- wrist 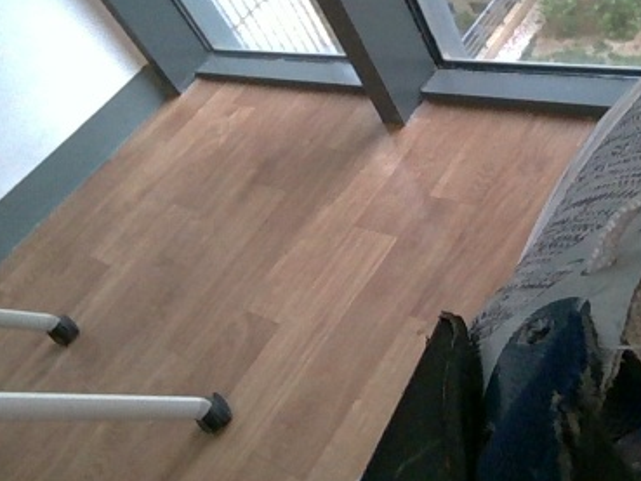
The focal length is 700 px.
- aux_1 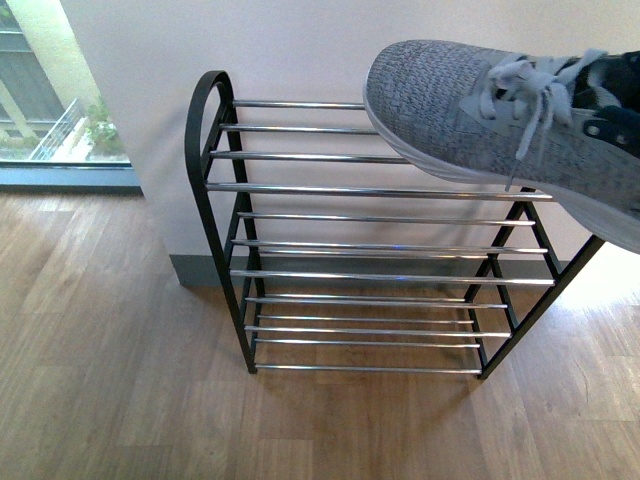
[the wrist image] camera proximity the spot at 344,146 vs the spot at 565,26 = The spot at 565,26.
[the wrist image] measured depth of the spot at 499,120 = 50.3 inches.
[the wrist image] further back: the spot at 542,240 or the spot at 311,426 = The spot at 311,426.
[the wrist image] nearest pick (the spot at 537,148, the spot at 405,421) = The spot at 405,421.
